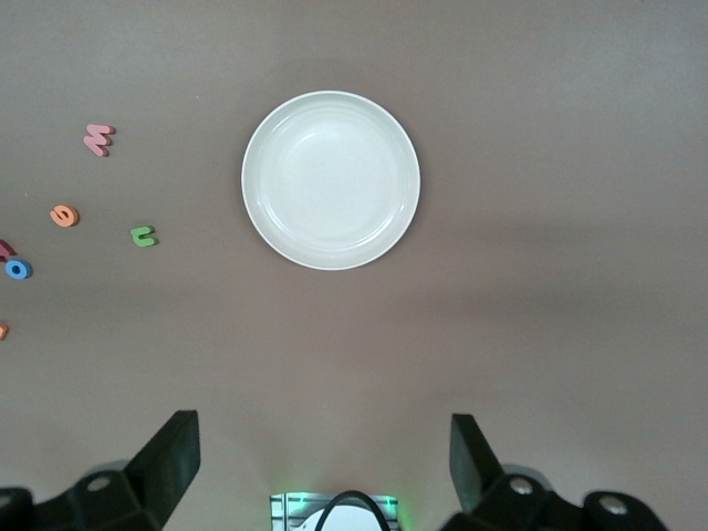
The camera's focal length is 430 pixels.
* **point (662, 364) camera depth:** 58.0cm
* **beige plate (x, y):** (330, 180)
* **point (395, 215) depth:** 49.9cm
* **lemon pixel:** lemon not found
